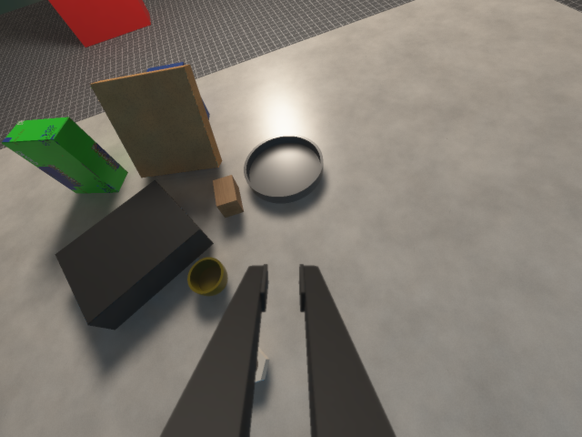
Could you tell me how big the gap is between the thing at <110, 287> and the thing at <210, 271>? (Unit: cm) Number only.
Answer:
1.5
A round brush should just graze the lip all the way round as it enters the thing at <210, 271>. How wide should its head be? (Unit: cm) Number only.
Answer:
3.1
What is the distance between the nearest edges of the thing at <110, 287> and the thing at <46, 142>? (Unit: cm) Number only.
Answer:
6.2
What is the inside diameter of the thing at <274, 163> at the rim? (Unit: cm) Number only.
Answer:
8.7
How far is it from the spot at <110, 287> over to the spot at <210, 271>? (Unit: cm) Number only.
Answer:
8.7
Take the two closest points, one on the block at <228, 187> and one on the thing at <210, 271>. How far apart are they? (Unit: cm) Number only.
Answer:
5.4
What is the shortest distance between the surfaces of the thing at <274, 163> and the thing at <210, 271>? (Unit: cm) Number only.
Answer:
8.4
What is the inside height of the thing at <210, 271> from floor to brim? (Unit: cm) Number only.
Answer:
1.5
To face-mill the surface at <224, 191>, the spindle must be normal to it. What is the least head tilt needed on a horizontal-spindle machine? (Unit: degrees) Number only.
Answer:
90
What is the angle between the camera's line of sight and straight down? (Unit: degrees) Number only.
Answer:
31
